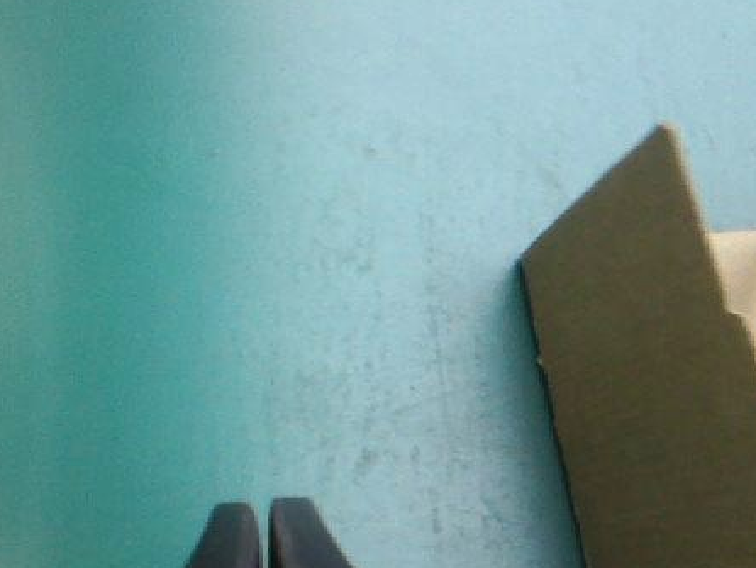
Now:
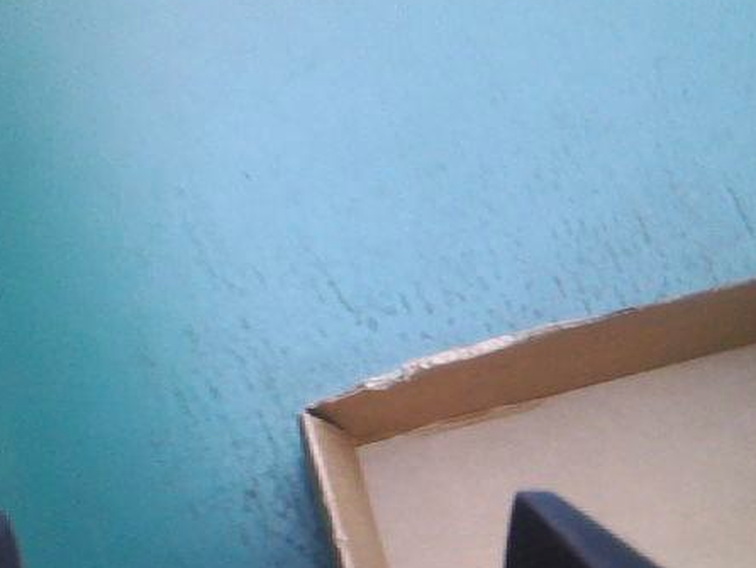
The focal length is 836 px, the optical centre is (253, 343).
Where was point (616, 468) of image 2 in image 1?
out of view
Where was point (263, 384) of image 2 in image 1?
hidden
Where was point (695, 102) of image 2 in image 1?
out of view
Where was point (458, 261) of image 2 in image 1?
out of view
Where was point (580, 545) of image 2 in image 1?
on the gripper
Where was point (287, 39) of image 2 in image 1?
out of view
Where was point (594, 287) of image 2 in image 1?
out of view
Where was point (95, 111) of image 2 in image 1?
out of view
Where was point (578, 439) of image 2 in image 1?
out of view
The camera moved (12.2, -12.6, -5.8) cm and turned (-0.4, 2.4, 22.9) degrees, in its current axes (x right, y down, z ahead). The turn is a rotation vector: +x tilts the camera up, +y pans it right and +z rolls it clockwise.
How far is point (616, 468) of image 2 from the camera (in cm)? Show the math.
Same point in image 1: out of view, so can't triangulate
Depth ≈ 36.5 cm
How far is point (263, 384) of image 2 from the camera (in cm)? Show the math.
Same point in image 1: hidden, so can't triangulate
Depth ≈ 39.2 cm
